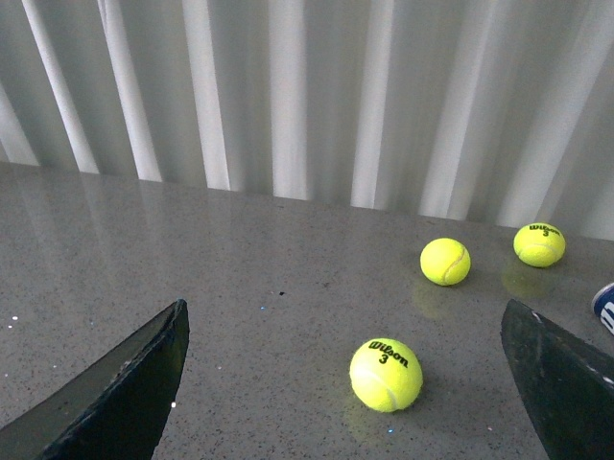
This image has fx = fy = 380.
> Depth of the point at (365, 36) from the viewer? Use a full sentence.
The point at (365, 36) is at a depth of 58.9 cm.
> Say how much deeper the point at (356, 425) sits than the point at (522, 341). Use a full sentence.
The depth of the point at (356, 425) minus the depth of the point at (522, 341) comes out to 26.9 cm.
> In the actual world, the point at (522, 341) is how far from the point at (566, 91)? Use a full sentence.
The direct distance between the point at (522, 341) and the point at (566, 91) works out to 63.3 cm.
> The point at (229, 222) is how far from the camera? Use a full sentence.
As far as I can tell, the point at (229, 222) is 68.2 cm from the camera.
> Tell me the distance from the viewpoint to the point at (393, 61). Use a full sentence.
The point at (393, 61) lies at roughly 59.6 cm from the camera.
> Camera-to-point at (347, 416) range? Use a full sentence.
From where the picture was taken, the point at (347, 416) is about 36.7 cm away.
